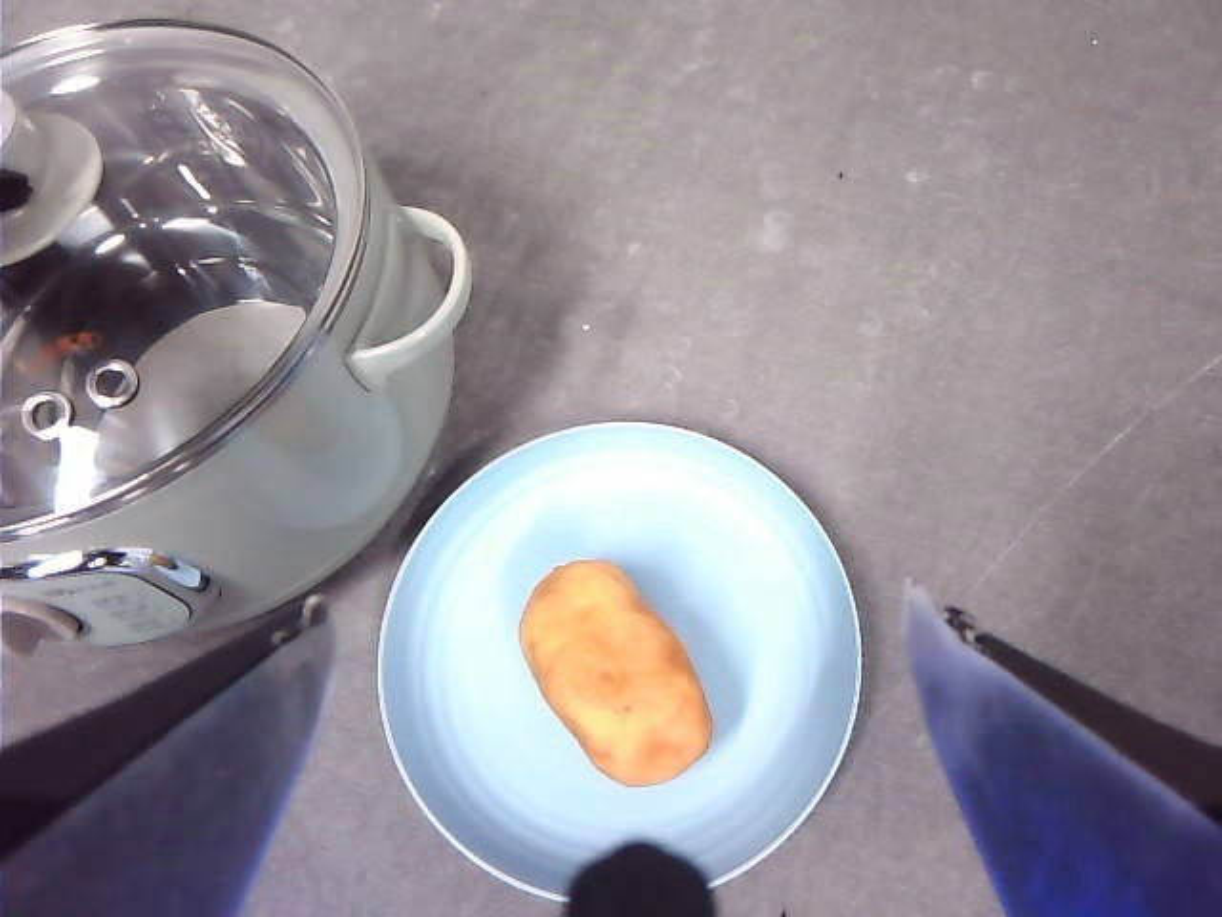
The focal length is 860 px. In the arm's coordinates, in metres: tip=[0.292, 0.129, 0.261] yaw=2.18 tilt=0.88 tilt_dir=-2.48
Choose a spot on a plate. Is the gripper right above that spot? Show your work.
Plate: at (764, 554)
Spot straight below the gripper: (657, 817)
Error right in the image ≈ 0.049 m
Error up in the image ≈ 0.107 m
Image right, in the arm's axes = (cos(yaw), sin(yaw)) = (cos(2.18), sin(2.18)) = (-0.572, 0.820)
Image up, in the arm's axes = (-sin(yaw), cos(yaw)) = (-0.820, -0.572)
Move = error right · image right + error up · image up = 0.049 · (-0.572, 0.820) + 0.107 · (-0.820, -0.572) = (-0.116, -0.021) m
Target = tip + move = (0.292, 0.129) + (-0.116, -0.021) = (0.176, 0.108) m
Distance to move = √((-0.116)² + (-0.021)²) = 0.118 m
Lined up (within 0.02 m)? 0.118 ≥ 0.02, so no
